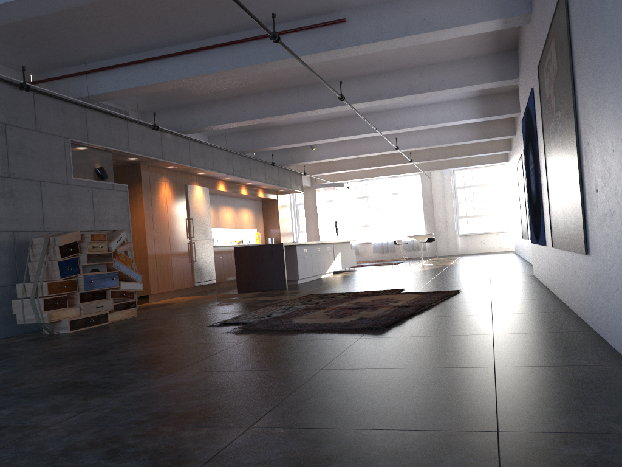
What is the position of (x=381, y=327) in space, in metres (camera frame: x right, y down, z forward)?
(0.44, 0.75, 4.92)

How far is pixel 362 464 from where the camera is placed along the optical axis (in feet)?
6.45

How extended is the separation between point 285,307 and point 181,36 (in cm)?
414

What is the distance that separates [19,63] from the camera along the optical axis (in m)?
8.20

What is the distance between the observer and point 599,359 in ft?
10.6

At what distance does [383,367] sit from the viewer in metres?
3.47

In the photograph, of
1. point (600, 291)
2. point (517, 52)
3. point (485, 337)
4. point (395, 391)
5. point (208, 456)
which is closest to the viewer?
point (208, 456)

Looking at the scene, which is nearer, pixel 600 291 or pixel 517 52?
pixel 600 291

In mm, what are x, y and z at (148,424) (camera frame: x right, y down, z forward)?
(-915, 885, 2656)

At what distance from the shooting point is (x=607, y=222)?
3405 mm

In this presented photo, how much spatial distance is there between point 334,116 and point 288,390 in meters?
10.8

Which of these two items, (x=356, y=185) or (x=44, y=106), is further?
(x=356, y=185)

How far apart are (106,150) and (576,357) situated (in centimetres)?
805

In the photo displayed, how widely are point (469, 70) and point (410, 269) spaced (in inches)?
250

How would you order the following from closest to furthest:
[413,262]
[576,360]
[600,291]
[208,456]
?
[208,456] → [576,360] → [600,291] → [413,262]

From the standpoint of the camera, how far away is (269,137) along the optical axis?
45.3 ft

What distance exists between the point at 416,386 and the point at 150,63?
703cm

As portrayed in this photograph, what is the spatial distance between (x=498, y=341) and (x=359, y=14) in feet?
16.6

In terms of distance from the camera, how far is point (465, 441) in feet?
6.93

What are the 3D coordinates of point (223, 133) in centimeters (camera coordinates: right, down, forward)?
(-289, -291, 1401)

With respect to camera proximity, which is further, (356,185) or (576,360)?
(356,185)

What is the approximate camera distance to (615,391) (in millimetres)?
2577

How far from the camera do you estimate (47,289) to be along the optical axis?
6.55 m
